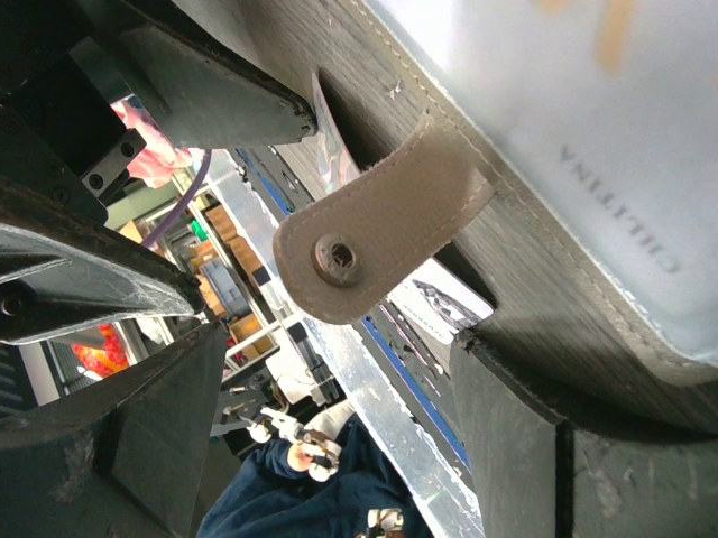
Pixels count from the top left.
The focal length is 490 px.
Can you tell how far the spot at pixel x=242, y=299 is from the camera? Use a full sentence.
The spot at pixel x=242, y=299 has a depth from the camera of 343.9 centimeters.
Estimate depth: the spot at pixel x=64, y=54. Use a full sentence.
In camera coordinates, the spot at pixel x=64, y=54 has a depth of 16.5 centimeters.
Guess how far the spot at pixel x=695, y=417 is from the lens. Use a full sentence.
The distance from the camera to the spot at pixel x=695, y=417 is 7.7 centimeters.
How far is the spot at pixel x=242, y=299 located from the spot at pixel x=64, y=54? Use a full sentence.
In the real scene, the spot at pixel x=242, y=299 and the spot at pixel x=64, y=54 are separated by 336.6 centimeters, point to point.
